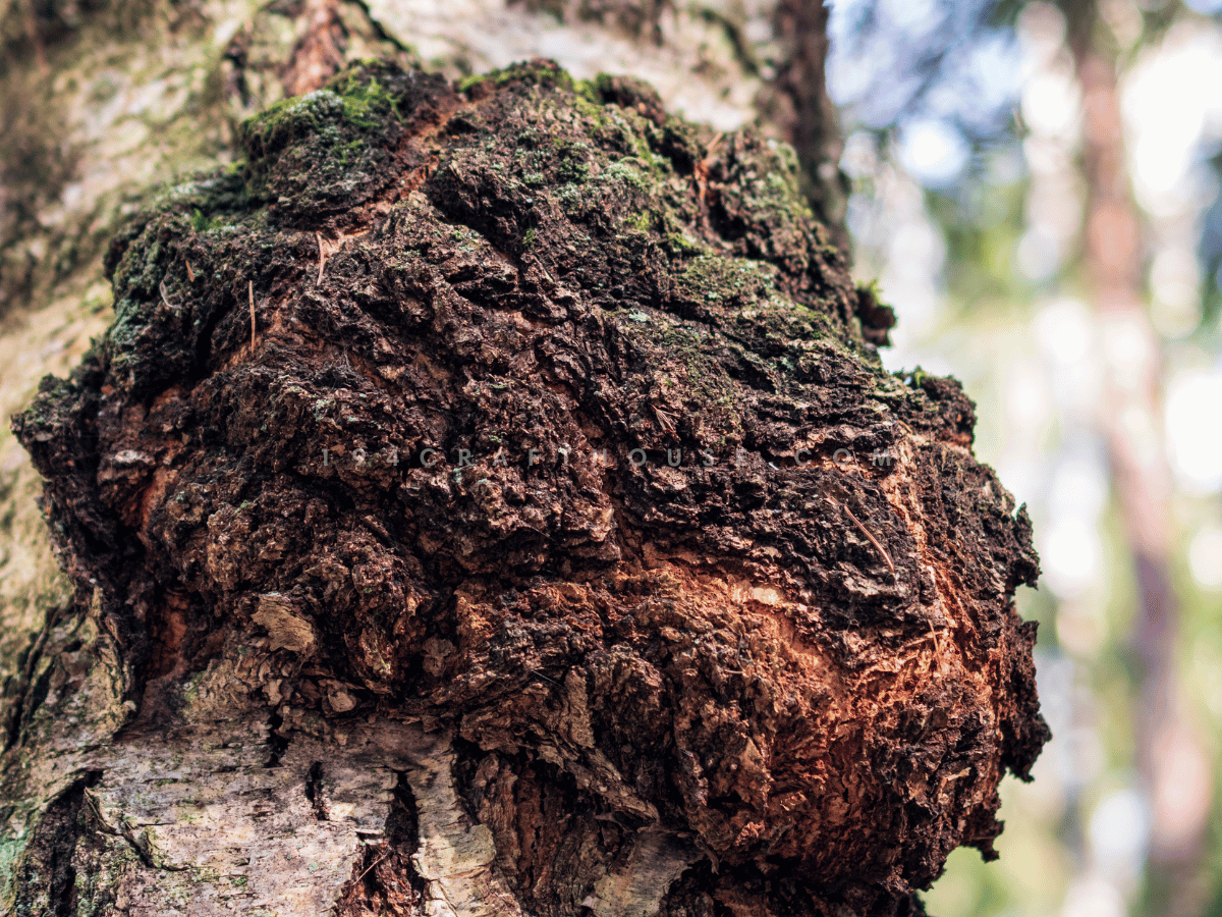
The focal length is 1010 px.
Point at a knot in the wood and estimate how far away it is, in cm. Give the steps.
Pixel: (553, 474)
Endpoints: (113, 254), (1042, 726)
Apparent size = sqrt((1042 - 113)^2 + (726 - 254)^2) = 1042 px
Real size ≈ 30.0 cm
Depth = focal length * real size / apparent size = 1010 * 30.0 / 1042 = 29.1 cm
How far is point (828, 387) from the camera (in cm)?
30.7
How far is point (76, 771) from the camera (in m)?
0.297
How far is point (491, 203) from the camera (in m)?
0.308
